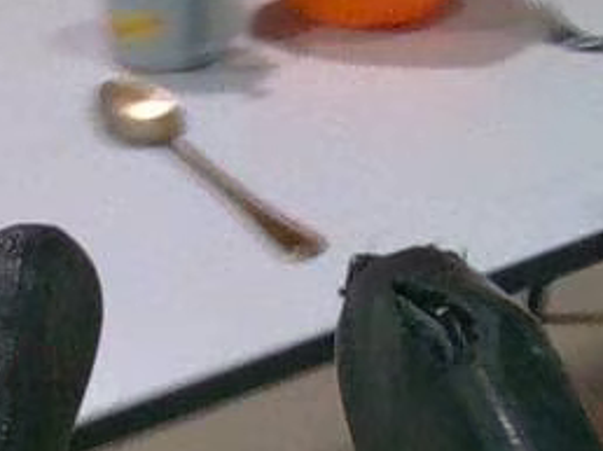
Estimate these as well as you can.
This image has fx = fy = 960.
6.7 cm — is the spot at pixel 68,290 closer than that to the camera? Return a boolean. False
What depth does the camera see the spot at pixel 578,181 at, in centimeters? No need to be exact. 44 cm
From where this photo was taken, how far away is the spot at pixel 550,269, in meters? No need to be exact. 0.38 m
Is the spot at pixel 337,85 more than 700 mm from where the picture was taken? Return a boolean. False
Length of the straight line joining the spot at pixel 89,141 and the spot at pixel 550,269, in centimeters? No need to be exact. 23 cm
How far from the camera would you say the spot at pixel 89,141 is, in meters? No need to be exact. 0.48 m
